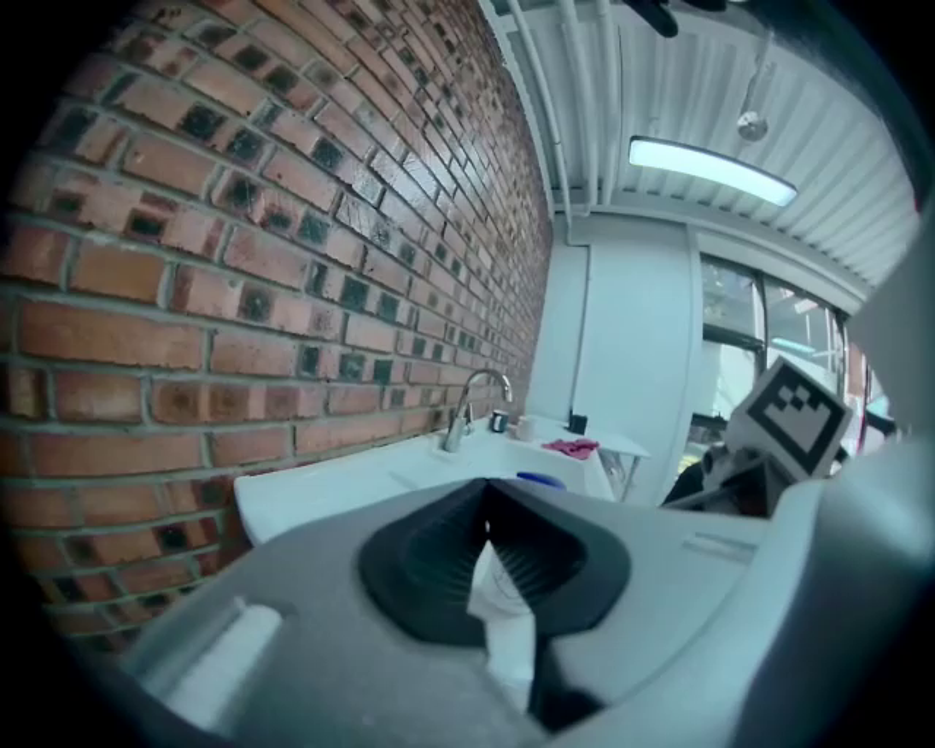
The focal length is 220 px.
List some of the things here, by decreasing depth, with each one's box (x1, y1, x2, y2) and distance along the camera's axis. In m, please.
- white cup: [516, 416, 535, 441]; 0.889 m
- pink cloth: [543, 438, 600, 460]; 0.809 m
- chrome faucet: [443, 368, 513, 453]; 0.605 m

